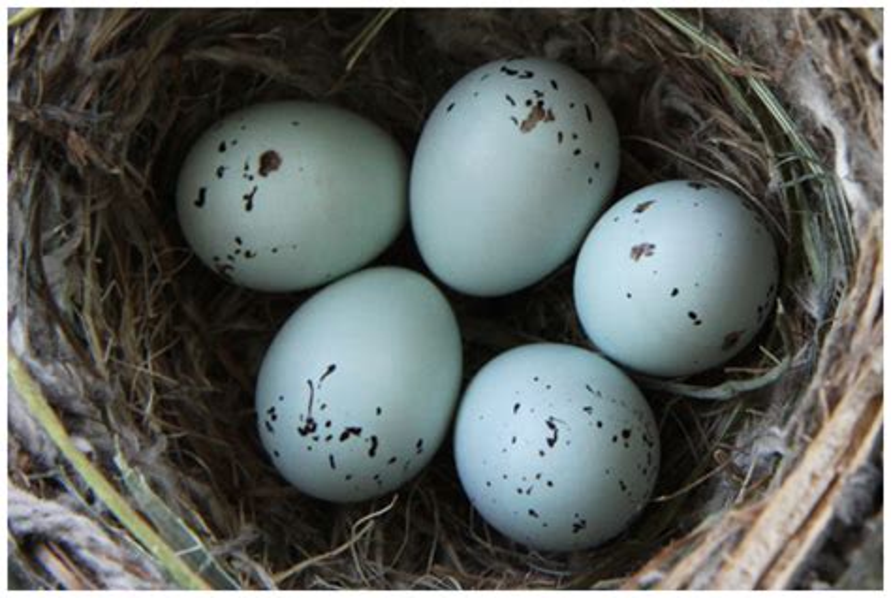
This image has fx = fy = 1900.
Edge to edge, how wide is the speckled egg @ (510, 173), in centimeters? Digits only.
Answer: 1.5
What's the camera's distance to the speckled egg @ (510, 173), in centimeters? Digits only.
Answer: 15.1
